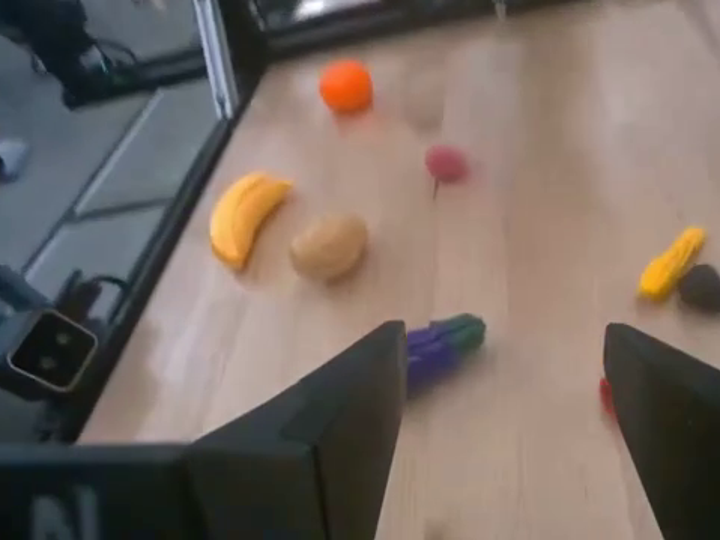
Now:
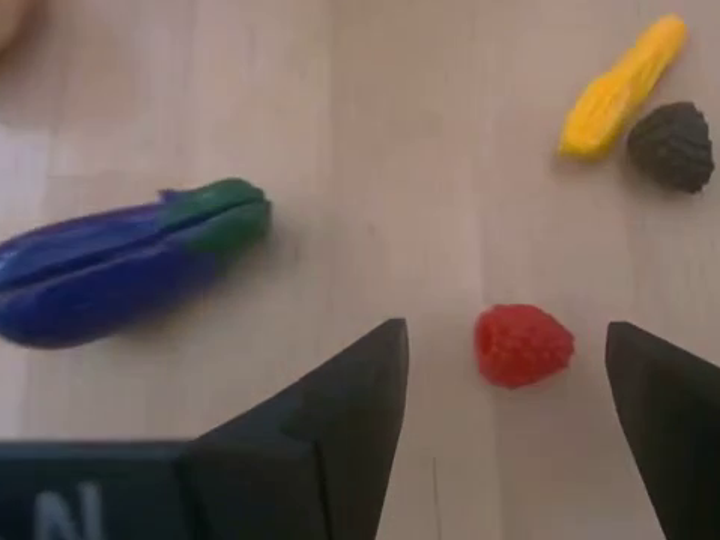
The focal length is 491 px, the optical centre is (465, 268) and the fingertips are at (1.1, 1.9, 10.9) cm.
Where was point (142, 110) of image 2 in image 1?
[413, 290]
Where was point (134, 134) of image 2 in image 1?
[408, 302]
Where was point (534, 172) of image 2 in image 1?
[624, 309]
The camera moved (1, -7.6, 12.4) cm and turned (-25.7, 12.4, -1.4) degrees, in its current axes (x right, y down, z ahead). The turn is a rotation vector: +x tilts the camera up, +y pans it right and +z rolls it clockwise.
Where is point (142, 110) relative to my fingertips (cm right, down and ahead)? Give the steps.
Match in image 1: (413, 290)
Lens distortion: small
With the camera's turn undone = (413, 290) rotated by (25.7, -12.4, 1.4) degrees = (292, 49)
Parallax in x = 292 - 142 = 150 px
Pixels from centre = 292 - 465 = -173 px
Depth = (focal length * move right - pixels from centre * move ahead) / parallax = (491 * 1 - (-173) * 12.4) / 150 = (491 - (-2145.2)) / 150 = 2636.2 / 150 = 17.6 cm
Right of the camera ≈ -11.8 cm
Down from the camera ≈ -5.7 cm
Offset = (right, down, depth) - fingertips = (-11.8, -5.7, 17.6) - (1.1, 1.9, 10.9) = (-12.9, -7.6, 6.7) cm
Is that point where the fingertips would close? no
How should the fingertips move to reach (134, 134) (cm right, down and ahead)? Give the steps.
Match in image 1: (408, 302)
Lens distortion: small
With the camera's turn undone = (408, 302) rotated by (25.7, -12.4, 1.4) degrees = (287, 64)
Parallax in x = 287 - 134 = 153 px
Pixels from centre = 287 - 465 = -178 px
Depth = (focal length * move right - pixels from centre * move ahead) / parallax = (491 * 1 - (-178) * 12.4) / 153 = (491 - (-2207.2)) / 153 = 2698.2 / 153 = 17.6 cm
Right of the camera ≈ -12.0 cm
Down from the camera ≈ -4.9 cm
Offset = (right, down, depth) - fingertips = (-12.0, -4.9, 17.6) - (1.1, 1.9, 10.9) = (-13.1, -6.8, 6.7) cm
Is that point where the fingertips would close? no
